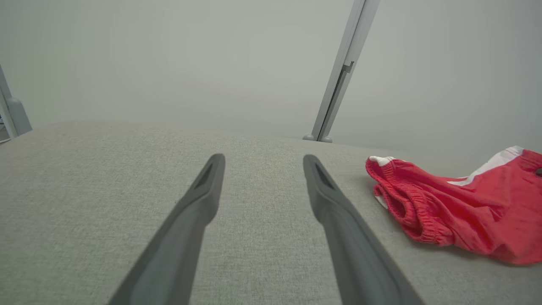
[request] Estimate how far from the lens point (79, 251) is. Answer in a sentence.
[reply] That's 16.6cm.
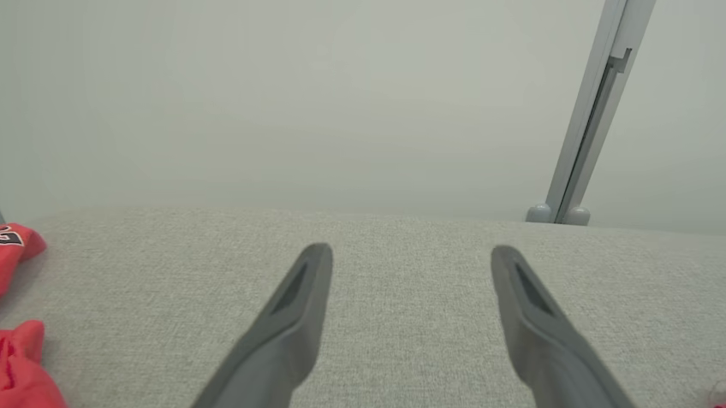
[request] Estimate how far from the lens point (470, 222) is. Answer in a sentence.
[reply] That's 40.9cm.
